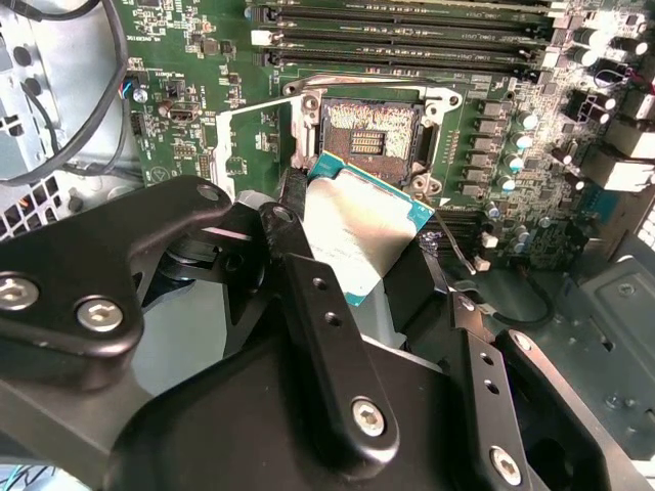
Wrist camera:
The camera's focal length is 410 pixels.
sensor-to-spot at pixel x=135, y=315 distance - 6.6 cm
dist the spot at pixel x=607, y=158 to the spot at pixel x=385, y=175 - 12.8 cm
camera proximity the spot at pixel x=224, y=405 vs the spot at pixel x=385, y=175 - the spot at pixel x=224, y=405
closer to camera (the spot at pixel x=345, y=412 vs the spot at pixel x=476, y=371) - the spot at pixel x=345, y=412
